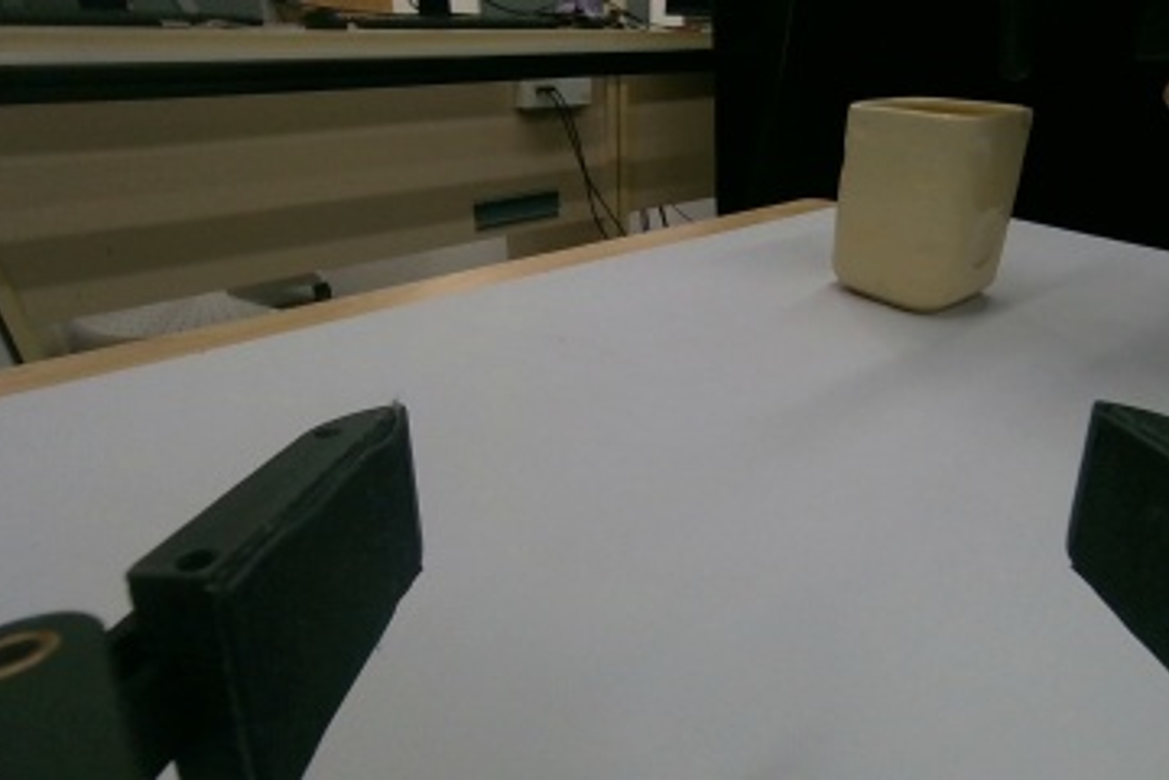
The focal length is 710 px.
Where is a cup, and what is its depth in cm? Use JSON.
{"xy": [936, 147], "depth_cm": 36.6}
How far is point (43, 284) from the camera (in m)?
1.122
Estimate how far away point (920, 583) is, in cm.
21.6
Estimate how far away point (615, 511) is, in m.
0.247
